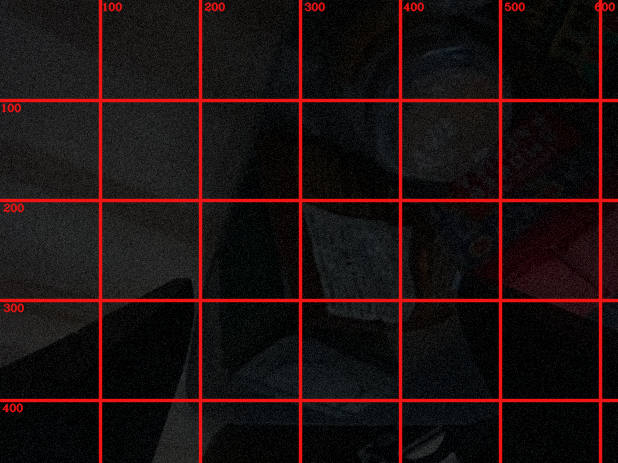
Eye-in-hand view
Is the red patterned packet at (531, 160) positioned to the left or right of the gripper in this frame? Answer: right
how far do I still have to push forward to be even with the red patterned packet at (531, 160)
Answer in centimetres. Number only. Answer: 1.8
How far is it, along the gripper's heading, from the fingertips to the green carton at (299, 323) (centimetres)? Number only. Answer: 0.6
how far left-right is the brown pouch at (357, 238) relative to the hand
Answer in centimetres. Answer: 1.2 right
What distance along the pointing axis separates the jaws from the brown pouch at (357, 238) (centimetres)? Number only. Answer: 4.5
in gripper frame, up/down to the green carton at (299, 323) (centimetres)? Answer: 1.1 down
